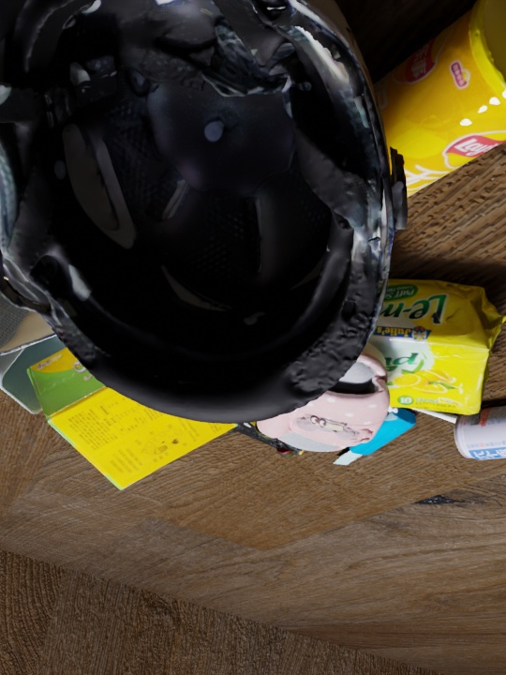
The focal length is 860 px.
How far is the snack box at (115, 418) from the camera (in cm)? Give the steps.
Opposite edges: (28, 369), (200, 446)
True size ~ 19.8 cm
Size in the image = sqrt((200 - 28)**2 + (446 - 369)**2) = 188 px
Depth = focal length * true size / size in the image = 860 * 19.8 / 188 = 90.6 cm
